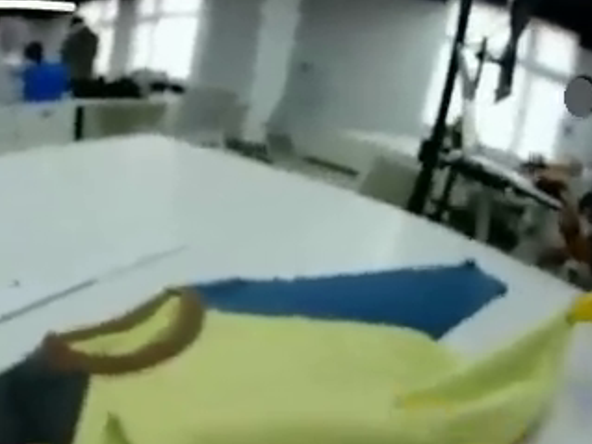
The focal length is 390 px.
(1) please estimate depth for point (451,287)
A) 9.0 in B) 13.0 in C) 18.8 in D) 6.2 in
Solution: C
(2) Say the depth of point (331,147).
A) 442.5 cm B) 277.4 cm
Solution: A
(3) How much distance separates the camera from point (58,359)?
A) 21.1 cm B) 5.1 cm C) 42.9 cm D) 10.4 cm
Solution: A
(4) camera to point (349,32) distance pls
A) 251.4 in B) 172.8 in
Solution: B
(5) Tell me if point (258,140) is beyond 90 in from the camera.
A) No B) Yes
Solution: B
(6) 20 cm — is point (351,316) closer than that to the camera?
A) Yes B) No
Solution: B
